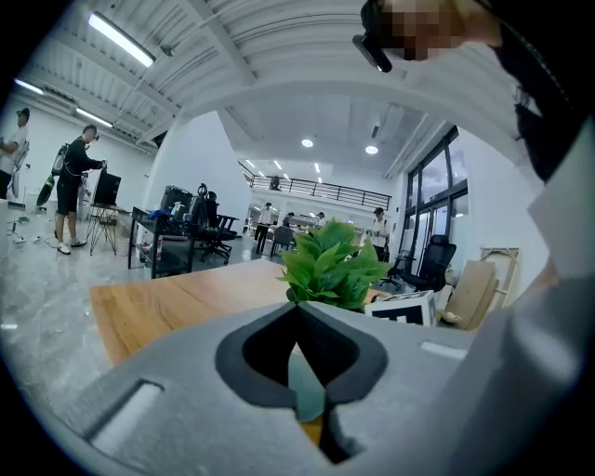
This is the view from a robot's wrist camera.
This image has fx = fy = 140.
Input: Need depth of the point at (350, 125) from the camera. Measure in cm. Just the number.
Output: 420.8
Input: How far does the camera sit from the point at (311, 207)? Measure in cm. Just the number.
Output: 649.7
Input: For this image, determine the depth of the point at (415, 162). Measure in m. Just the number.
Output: 4.178
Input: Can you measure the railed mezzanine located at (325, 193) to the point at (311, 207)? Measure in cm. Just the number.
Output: 93.4
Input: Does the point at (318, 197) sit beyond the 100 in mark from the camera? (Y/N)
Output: Y.
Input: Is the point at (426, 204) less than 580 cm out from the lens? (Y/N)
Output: Y.
